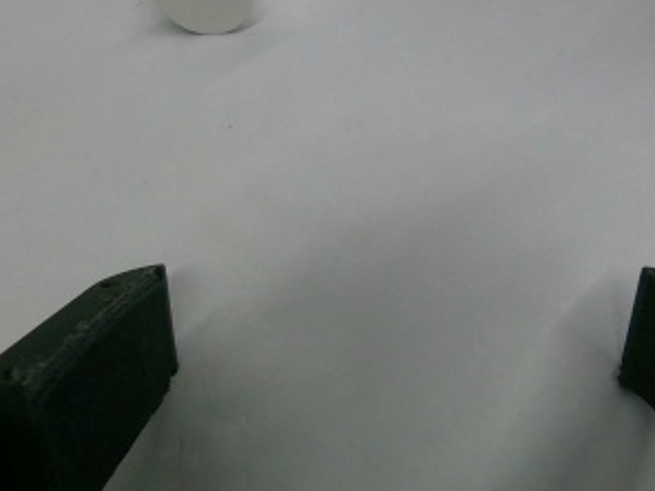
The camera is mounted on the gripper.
(1) hey which is further back, the spot at pixel (441, 89) or the spot at pixel (341, 487)
Solution: The spot at pixel (441, 89)
(2) For this image, is the camera closer to the spot at pixel (149, 222) or not, when compared with the spot at pixel (182, 51)?
Solution: Yep
(3) Does the spot at pixel (1, 164) fall at a range of less than 0.2 meters from the camera?
Solution: Yep
